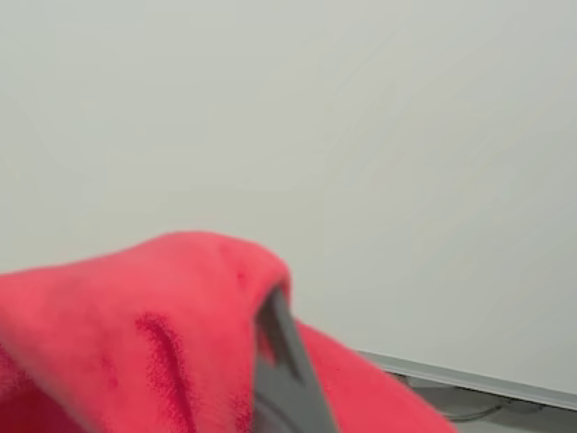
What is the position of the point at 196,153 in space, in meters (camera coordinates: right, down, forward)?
(-0.093, -0.062, 0.672)

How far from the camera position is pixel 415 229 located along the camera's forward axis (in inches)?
25.73

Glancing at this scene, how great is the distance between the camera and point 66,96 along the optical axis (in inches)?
26.62

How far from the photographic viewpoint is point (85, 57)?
2.131 ft

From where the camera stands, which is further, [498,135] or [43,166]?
[43,166]

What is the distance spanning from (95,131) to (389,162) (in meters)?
0.30

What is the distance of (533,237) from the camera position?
629 millimetres

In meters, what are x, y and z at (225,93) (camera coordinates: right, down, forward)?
(-0.060, -0.113, 0.634)

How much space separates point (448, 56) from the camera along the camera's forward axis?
1.878ft

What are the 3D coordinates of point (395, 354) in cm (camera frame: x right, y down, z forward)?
(11.2, 14.7, 72.7)

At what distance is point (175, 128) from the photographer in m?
0.66

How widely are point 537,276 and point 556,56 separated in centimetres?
20.4

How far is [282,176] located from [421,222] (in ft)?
0.45

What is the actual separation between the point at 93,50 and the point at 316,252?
0.29 meters

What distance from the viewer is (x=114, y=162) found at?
70.0 cm

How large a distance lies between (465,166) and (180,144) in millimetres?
270

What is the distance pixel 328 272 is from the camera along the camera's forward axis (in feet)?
2.30

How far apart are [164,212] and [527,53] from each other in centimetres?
37.7

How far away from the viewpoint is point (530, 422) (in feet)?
2.55
